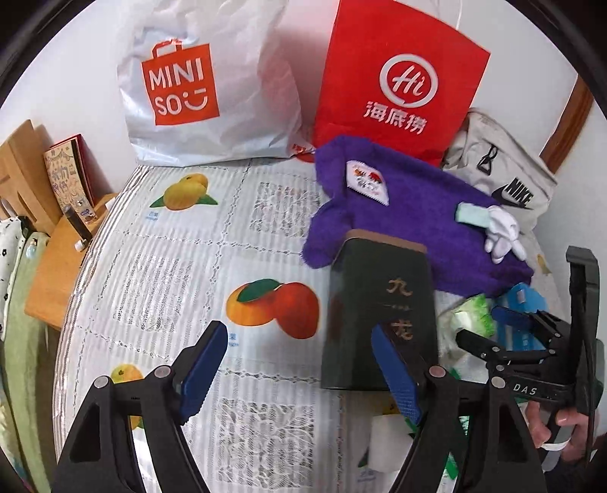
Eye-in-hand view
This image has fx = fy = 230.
Q: What distance separates the fruit-print tablecloth at (171, 266) from the camera? No need to be exact. Answer in a sentence.
A: It's 20 cm away.
Q: How far away does the dark green tin at (379, 303) sit from the point where this was shot? No need to be exact. Tell me briefly.
A: Roughly 15 cm.
Q: Estimate the camera's range to the red paper bag at (398, 83). No need to be exact. Tell me briefly.
A: 22 cm or so.
Q: How far does the camera sit from the white Miniso bag at (197, 83)? No need to be exact. Tell me briefly.
A: 16 cm.
